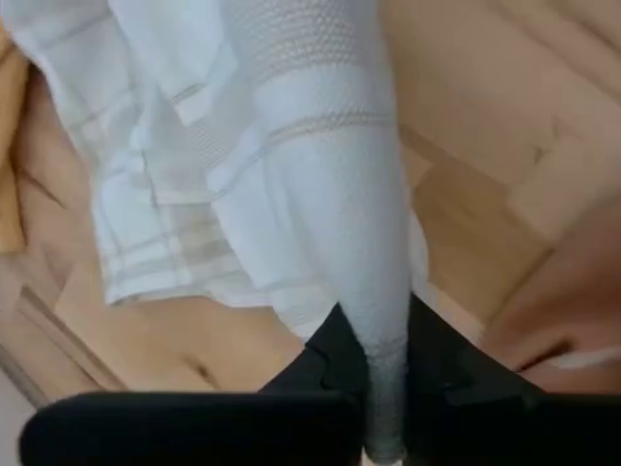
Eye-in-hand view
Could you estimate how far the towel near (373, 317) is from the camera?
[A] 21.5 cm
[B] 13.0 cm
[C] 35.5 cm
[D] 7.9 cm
[D]
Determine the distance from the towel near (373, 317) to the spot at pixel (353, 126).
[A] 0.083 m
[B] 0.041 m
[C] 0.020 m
[B]
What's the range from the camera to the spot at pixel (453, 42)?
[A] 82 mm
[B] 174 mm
[B]
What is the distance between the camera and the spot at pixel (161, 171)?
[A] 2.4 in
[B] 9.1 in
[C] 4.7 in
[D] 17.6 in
[B]
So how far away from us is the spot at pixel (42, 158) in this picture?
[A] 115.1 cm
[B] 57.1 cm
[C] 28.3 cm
[C]
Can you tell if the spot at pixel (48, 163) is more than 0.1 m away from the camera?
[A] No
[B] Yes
[B]
